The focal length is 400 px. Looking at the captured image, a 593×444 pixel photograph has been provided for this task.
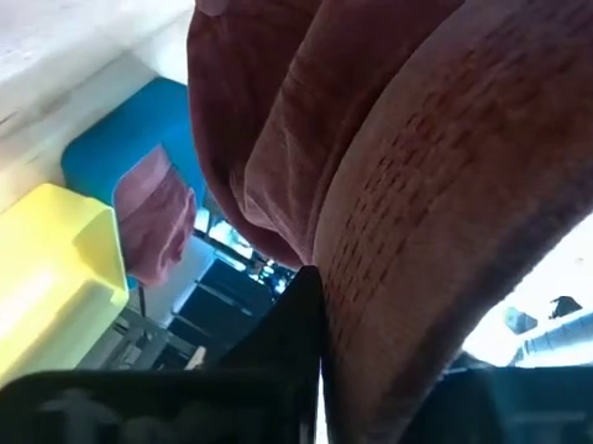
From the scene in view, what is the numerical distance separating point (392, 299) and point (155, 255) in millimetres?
498

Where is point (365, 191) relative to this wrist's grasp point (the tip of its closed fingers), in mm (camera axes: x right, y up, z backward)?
(4, 25, 27)

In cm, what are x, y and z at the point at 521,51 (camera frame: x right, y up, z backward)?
(3.5, 2.7, -6.2)

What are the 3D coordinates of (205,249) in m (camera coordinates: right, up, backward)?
(-0.877, -0.269, -3.894)

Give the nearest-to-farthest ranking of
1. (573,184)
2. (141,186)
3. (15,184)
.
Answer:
(573,184) → (15,184) → (141,186)

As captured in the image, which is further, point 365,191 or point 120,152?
point 120,152

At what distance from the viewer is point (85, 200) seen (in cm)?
37.9

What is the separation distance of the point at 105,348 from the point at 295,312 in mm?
3465

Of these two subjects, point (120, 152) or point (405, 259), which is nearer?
point (405, 259)

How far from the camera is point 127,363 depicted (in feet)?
9.979

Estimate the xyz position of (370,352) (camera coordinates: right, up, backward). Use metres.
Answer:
(0.013, -0.023, -0.070)

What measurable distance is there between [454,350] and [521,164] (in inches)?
1.19

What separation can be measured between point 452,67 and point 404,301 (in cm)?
4.2

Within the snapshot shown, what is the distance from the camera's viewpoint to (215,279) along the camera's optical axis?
372.2cm

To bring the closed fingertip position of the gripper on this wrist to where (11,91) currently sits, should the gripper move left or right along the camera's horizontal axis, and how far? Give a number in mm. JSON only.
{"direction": "left", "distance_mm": 225}

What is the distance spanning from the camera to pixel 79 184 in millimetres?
392

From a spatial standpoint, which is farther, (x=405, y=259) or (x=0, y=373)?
(x=0, y=373)

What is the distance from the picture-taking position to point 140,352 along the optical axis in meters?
3.104

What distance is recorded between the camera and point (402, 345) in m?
0.063

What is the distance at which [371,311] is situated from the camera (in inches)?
2.99

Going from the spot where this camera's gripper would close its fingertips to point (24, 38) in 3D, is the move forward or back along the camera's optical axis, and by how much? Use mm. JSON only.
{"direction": "forward", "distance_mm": 176}

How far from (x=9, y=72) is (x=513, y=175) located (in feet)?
1.141

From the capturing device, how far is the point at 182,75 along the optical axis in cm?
53.2

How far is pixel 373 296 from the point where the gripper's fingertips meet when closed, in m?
0.036

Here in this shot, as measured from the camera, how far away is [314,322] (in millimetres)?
75

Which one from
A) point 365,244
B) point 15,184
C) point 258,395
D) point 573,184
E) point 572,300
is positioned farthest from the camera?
point 572,300

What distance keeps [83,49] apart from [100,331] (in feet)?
1.190
